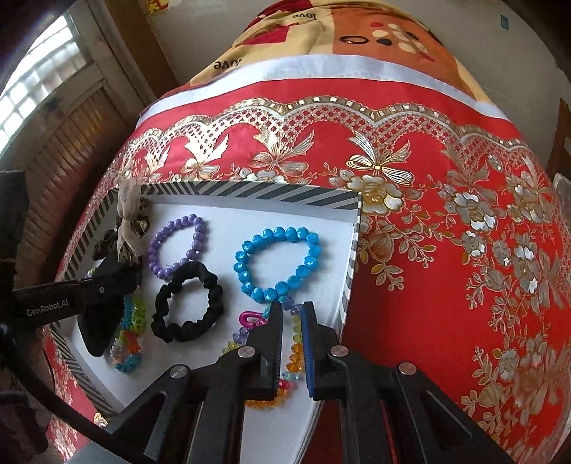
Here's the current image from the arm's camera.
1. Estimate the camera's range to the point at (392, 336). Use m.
Approximately 0.127 m.
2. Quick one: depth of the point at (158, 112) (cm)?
Approximately 30.3 cm.
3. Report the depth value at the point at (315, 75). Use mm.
Approximately 217 mm.
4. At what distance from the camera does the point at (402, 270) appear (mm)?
Approximately 146 mm.
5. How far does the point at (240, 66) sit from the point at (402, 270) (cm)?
Approximately 37.0 cm.
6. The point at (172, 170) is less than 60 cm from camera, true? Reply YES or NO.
YES.
